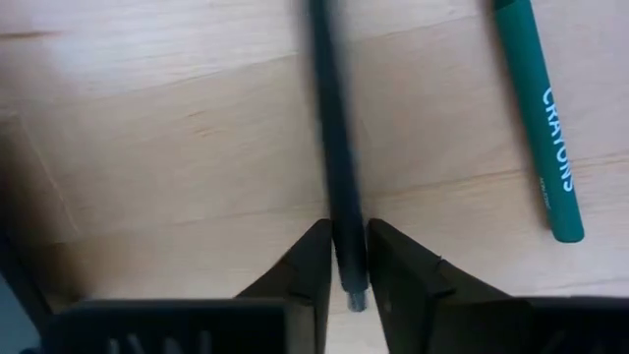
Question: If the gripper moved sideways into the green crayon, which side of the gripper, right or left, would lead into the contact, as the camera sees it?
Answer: right

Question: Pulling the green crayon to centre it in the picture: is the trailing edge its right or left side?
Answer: right

